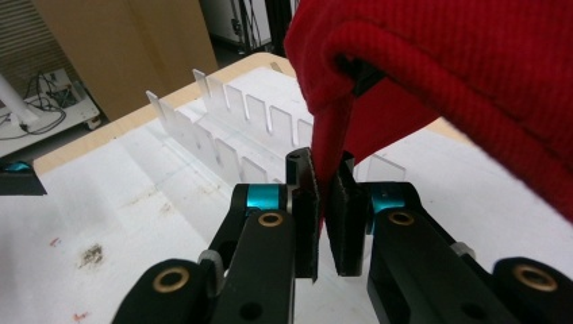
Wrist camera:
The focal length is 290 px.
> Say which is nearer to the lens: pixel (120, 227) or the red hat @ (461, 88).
the red hat @ (461, 88)
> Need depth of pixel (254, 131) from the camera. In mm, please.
335 millimetres
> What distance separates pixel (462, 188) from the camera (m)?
0.260 metres
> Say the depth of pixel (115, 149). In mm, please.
380 millimetres
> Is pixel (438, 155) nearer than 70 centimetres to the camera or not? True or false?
true
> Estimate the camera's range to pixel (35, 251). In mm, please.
275 millimetres
